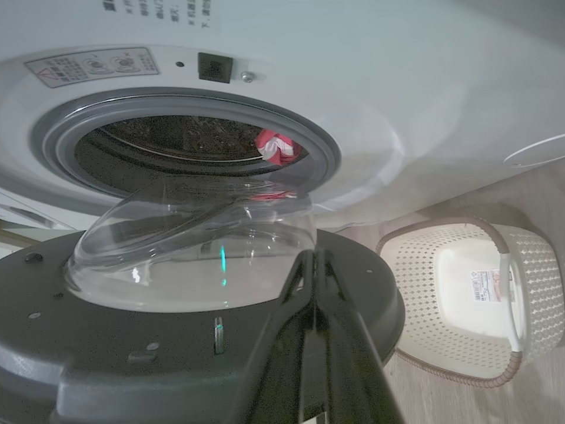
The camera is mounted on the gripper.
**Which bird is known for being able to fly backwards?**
The hummingbird

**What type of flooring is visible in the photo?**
Light, wood-look flooring

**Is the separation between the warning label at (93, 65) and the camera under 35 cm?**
Yes

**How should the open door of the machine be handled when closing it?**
Push it gently by its rim along its hinge, after making sure that no fabric is caught in the opening.

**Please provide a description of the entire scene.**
A front-loading washing machine stands with its dark-rimmed, transparent door open, and a red and white fabric item is visible at the drum opening. A cream-coloured perforated basket rests on the floor beside it. A dark two-fingered gripper extends into the view in front of the door.

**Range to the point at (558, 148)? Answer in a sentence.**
The point at (558, 148) sits about 33.8 cm away.

